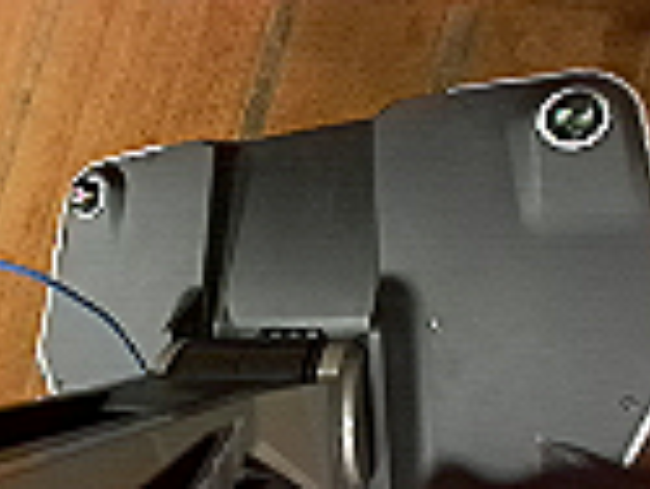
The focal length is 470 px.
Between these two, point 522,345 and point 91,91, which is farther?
point 91,91

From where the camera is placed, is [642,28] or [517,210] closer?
[517,210]

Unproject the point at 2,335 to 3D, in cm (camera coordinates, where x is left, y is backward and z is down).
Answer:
(67.1, -96.4, 19.0)

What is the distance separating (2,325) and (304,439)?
3.093 ft

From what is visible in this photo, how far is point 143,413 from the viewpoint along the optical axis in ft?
0.66

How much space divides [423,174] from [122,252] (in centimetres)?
36.0

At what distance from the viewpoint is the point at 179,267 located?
0.52m

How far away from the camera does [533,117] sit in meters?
0.41

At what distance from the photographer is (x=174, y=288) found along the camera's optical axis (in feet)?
1.69

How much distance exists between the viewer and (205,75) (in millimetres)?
885

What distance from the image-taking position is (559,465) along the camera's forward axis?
1.120ft

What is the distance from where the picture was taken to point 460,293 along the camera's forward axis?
395 mm

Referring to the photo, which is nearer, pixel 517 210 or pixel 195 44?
pixel 517 210

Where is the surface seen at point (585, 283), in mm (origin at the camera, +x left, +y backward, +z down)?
(-203, -371, 31)

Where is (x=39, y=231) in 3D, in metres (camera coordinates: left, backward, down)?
(0.600, -0.973, -0.027)

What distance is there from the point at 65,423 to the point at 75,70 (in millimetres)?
1011

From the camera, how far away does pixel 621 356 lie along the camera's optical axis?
350mm

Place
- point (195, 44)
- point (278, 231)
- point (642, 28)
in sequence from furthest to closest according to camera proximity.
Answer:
1. point (195, 44)
2. point (642, 28)
3. point (278, 231)

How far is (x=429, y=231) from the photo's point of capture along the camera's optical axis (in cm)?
41.7

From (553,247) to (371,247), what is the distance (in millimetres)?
158

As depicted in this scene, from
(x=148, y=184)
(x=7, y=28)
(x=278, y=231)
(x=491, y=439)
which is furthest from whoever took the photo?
(x=7, y=28)

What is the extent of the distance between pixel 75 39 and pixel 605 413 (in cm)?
116.8

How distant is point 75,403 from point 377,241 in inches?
11.06
